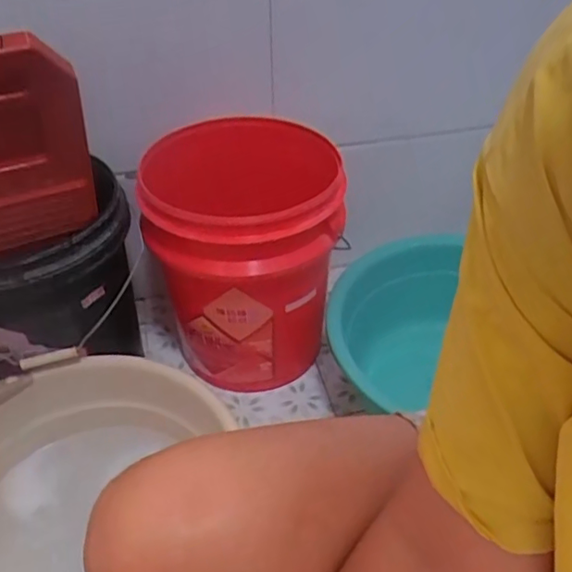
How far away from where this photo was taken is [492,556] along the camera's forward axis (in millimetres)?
290

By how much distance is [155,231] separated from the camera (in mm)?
833

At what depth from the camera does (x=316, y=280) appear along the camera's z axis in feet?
2.951

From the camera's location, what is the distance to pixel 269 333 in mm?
916

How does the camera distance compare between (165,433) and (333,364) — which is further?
(333,364)

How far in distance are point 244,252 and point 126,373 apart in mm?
270

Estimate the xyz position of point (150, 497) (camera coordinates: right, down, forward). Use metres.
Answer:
(-0.078, 0.122, 0.332)

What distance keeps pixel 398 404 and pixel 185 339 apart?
1.272 ft

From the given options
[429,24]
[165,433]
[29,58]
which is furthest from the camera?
[429,24]

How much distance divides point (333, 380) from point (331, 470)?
68.6 cm

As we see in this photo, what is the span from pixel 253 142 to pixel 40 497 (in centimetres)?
65.3

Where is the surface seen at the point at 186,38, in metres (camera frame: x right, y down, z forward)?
(-0.112, -0.280, 0.652)

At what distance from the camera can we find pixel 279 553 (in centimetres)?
33.7

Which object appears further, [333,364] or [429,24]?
[429,24]

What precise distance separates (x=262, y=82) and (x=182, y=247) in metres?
0.301

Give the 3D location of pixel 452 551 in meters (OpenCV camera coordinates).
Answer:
(0.086, 0.137, 0.297)

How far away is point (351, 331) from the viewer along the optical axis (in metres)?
0.992

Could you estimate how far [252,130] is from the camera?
0.994 m

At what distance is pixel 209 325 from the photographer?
907 mm

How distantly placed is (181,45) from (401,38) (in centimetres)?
64.4

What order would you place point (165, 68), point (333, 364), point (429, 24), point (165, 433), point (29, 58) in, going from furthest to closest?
point (429, 24) > point (333, 364) > point (165, 433) > point (165, 68) > point (29, 58)

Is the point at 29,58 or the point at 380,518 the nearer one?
the point at 380,518

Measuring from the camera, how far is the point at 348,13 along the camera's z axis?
1.000 m
